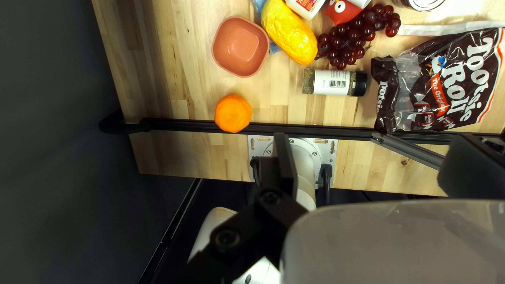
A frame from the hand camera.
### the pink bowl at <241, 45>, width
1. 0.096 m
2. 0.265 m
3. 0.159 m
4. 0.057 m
1

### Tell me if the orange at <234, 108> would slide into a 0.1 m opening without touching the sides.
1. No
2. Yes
2

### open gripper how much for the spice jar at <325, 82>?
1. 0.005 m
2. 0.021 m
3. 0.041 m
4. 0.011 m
3

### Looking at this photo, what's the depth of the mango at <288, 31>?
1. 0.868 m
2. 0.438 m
2

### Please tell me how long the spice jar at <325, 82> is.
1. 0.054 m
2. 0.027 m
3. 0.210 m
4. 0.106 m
4

